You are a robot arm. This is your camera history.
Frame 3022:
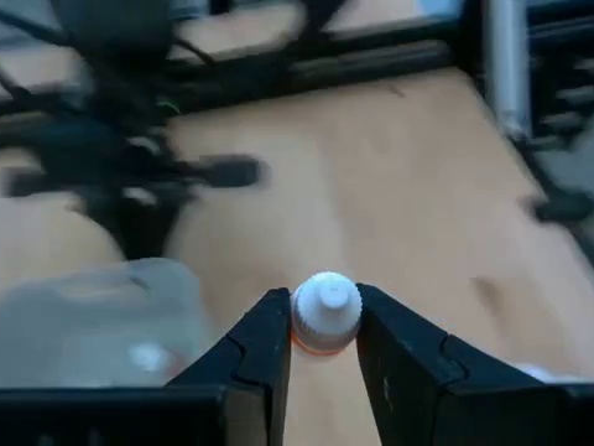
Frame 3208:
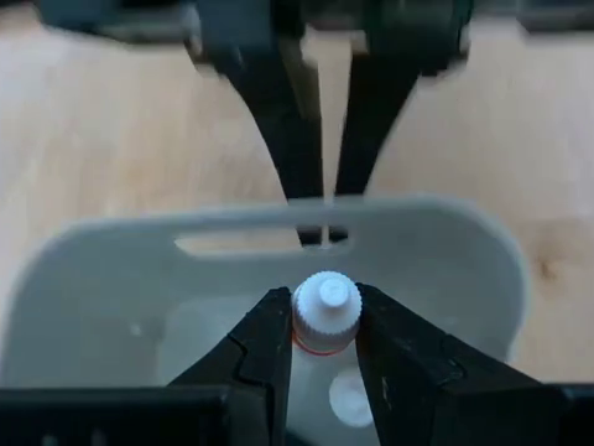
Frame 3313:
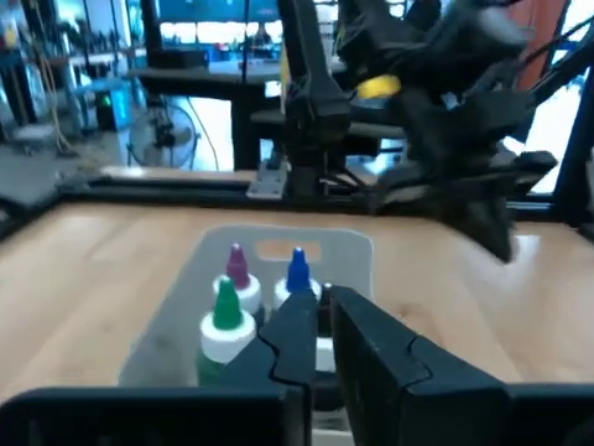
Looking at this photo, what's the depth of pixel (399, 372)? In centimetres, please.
About 6.2 centimetres.
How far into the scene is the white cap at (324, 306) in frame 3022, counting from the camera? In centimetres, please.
About 8.8 centimetres.
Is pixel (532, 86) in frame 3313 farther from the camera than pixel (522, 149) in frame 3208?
Yes.
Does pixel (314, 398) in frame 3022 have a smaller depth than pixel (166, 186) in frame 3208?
No.
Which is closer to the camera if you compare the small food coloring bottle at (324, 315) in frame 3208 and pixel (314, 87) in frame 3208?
The small food coloring bottle at (324, 315) in frame 3208.
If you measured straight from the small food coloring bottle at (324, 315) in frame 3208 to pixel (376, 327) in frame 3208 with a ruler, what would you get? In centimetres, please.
About 1.1 centimetres.
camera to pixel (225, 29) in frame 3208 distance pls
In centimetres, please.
About 10.6 centimetres.
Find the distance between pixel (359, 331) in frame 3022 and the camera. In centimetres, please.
About 9.6 centimetres.
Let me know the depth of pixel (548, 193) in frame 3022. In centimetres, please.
About 34.7 centimetres.
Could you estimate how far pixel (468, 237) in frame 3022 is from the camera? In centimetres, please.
About 33.6 centimetres.
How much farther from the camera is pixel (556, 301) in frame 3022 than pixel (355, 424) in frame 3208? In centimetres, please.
15.4 centimetres.
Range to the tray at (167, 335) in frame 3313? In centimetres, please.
About 23.7 centimetres.
